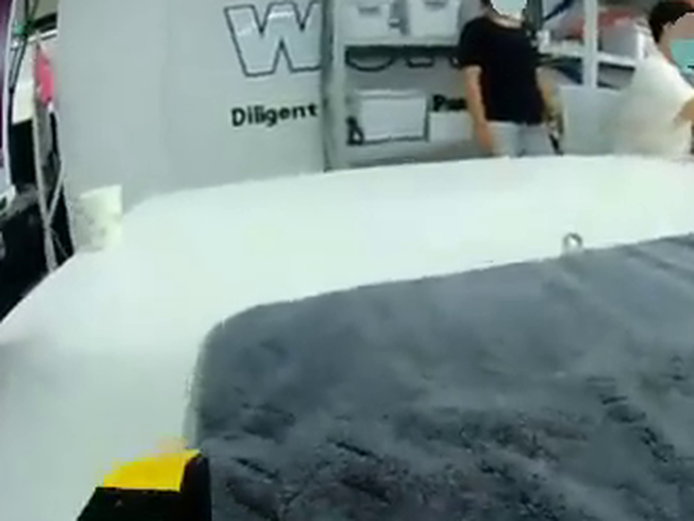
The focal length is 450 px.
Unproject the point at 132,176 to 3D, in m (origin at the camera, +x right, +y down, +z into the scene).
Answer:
(-1.332, -0.483, 2.471)

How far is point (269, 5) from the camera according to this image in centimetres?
246.0

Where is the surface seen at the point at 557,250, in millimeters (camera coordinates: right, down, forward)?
(217, -10, 430)

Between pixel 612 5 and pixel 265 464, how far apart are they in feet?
11.956

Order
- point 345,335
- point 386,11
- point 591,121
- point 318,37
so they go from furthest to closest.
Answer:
1. point 318,37
2. point 386,11
3. point 591,121
4. point 345,335

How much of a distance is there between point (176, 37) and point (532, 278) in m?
2.720

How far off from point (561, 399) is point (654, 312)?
13.8 cm

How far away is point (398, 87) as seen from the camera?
2752mm

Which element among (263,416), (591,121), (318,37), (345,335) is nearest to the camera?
(263,416)

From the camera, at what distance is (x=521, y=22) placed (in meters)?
1.867

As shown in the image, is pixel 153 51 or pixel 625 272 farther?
pixel 153 51

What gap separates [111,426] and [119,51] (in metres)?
2.738

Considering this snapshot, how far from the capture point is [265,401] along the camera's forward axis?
0.783ft

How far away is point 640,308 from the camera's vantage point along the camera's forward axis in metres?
0.285

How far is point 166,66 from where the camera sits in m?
2.392

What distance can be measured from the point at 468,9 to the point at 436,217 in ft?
6.847

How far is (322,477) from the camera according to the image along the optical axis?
180 millimetres

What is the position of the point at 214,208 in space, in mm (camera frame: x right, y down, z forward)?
(-253, -95, 819)

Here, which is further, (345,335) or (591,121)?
(591,121)

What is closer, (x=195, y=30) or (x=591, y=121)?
(x=591, y=121)

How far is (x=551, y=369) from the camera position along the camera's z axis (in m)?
0.234

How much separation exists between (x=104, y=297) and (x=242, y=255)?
172mm

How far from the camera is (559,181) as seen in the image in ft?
2.668
